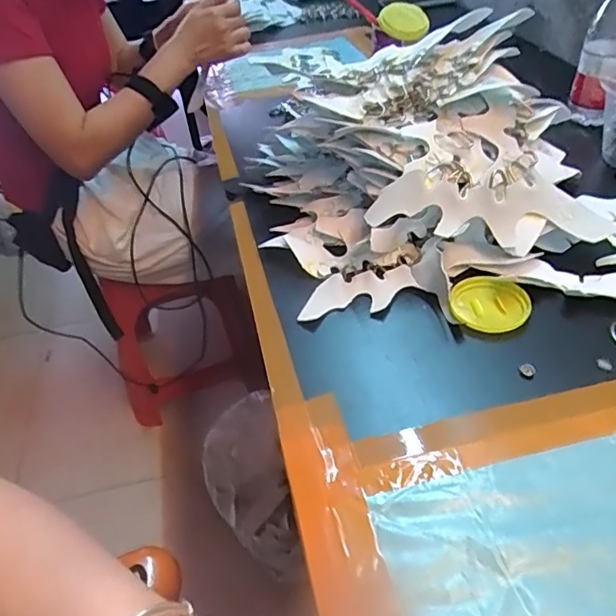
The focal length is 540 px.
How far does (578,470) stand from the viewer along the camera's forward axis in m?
0.35

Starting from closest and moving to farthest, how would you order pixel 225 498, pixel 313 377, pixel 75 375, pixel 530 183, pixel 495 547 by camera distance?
pixel 495 547 → pixel 313 377 → pixel 530 183 → pixel 225 498 → pixel 75 375

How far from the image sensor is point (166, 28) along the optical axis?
891mm

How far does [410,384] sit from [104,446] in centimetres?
116.3

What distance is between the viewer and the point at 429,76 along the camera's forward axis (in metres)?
0.52

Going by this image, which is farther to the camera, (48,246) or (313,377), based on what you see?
(48,246)

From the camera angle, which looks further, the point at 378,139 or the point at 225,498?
the point at 225,498

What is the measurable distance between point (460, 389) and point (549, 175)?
248 mm

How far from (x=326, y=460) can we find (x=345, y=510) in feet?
0.12

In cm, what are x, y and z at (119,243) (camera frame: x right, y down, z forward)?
(-33.7, -11.6, 95.7)

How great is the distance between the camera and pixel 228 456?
1.00 m

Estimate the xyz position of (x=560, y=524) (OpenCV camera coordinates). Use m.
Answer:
(0.155, 0.132, 0.327)

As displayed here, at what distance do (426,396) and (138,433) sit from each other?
1.11 metres

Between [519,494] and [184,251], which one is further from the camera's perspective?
[184,251]

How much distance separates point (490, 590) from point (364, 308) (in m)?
0.25

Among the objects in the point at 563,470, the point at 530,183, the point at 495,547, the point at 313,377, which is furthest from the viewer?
the point at 530,183

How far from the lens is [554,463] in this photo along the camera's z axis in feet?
1.17

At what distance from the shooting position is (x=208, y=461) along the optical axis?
1.01 meters

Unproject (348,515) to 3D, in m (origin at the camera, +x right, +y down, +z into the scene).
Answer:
(0.026, 0.133, 0.343)

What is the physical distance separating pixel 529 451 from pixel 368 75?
37.9cm

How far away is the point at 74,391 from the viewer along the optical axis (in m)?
1.48

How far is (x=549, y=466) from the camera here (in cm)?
35.6

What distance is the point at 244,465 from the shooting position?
98.1 centimetres
